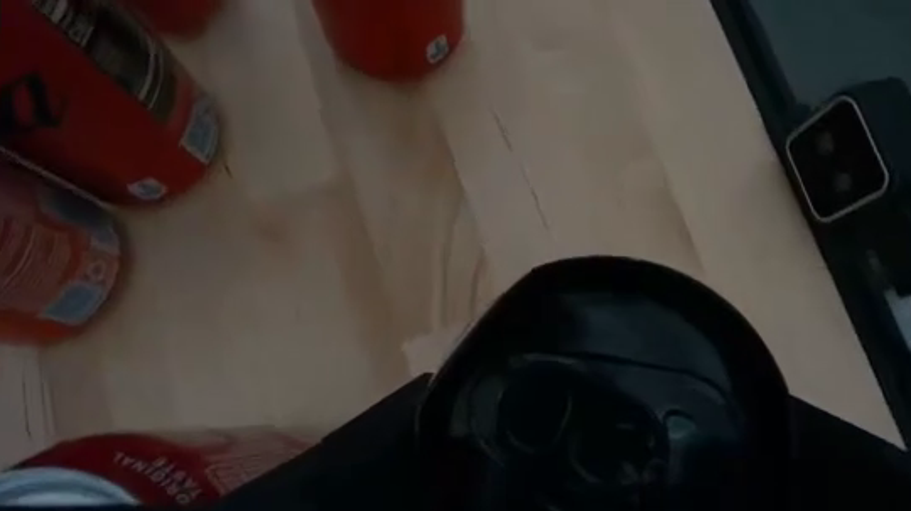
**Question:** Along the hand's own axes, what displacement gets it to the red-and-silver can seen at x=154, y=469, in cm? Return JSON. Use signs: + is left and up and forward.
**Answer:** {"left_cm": 8.8, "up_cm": -1.3, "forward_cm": -0.4}

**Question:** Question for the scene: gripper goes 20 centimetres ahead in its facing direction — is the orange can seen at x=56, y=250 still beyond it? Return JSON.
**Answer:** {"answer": false}

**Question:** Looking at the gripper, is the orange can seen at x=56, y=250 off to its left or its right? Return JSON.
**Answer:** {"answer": "left"}

